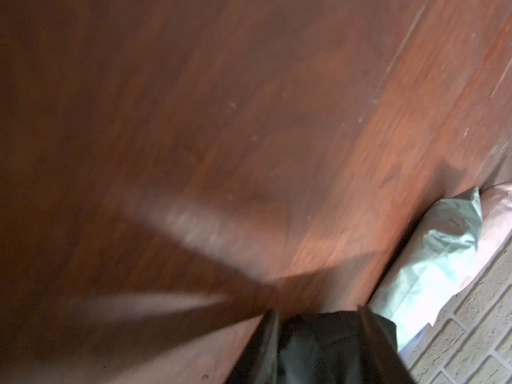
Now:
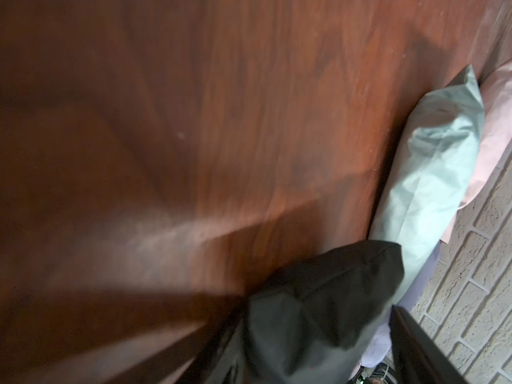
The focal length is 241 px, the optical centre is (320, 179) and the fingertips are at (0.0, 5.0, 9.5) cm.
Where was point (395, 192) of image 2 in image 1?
[404, 271]
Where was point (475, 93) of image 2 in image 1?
[477, 209]
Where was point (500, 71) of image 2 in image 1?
[498, 189]
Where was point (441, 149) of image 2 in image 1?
[448, 250]
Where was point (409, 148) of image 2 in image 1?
[424, 242]
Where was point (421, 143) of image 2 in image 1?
[434, 241]
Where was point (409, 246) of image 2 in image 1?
[405, 321]
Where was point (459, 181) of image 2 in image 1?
[456, 276]
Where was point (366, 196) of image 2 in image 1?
[379, 267]
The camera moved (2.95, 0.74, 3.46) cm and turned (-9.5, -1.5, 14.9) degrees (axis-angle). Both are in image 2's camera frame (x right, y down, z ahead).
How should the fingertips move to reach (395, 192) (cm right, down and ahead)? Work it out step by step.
Match in image 1: (404, 271)
Lens distortion: small
Without the rotation = (404, 271) rotated by (9.5, 1.5, -14.9) degrees = (423, 204)
Shift in x = 423 − 395 = 28 px
Pixels from centre = 423 − 320 = 103 px
Depth = (focal length × move right − pixels from centre × move ahead) ÷ shift = (241 × 2.95 − 103 × 3.46) ÷ 28 = (710.95 − 356.38) ÷ 28 = 354.57 ÷ 28 = 12.7 cm
Right of the camera = (x − centre x) × depth ÷ focal length = (395 − 320) × 12.7 ÷ 241 = 4.0 cm
Down from the camera = (y − centre y) × depth ÷ focal length = (192 − 179) × 12.7 ÷ 241 = 0.7 cm
Offset = (right, down, depth) − fingertips = (4.0, 0.7, 12.7) − (0.0, 5.0, 9.5) = (4.0, -4.3, 3.2) cm
Between the fingers? no
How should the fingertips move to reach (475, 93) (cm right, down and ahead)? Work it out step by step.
Match in image 1: (477, 209)
Lens distortion: small, but non-square pixels can throw off triangulation
Depth ≈ 13.9 cm
Right of the camera ≈ 8.9 cm
Down from the camera ≈ -4.6 cm
Offset = (right, down, depth) − fingertips = (8.9, -4.6, 13.9) − (0.0, 5.0, 9.5) = (8.9, -9.6, 4.4) cm
Between the fingers? no
